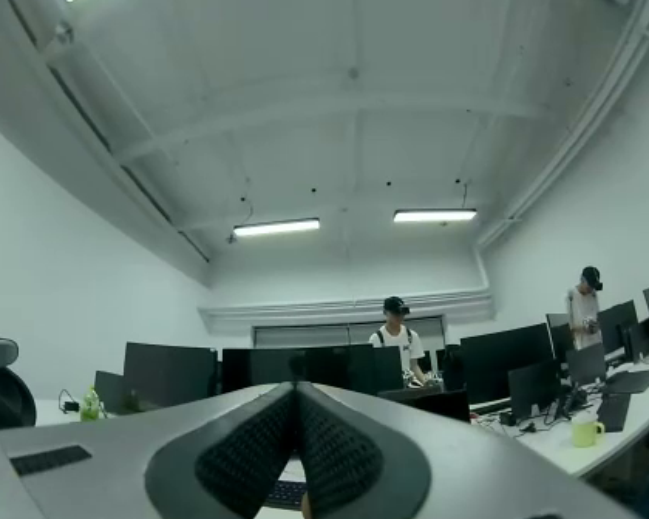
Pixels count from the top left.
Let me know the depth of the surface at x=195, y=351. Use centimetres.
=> I'd say 91.4 cm.
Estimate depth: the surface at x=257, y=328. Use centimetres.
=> Roughly 429.2 cm from the viewpoint.
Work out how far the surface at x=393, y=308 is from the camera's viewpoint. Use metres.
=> Looks like 1.965 m.
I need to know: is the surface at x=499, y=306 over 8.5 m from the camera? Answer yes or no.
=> no
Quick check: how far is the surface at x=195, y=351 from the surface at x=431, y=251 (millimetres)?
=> About 4216 mm, straight-line.
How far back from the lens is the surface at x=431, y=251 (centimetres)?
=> About 420.3 cm from the camera.
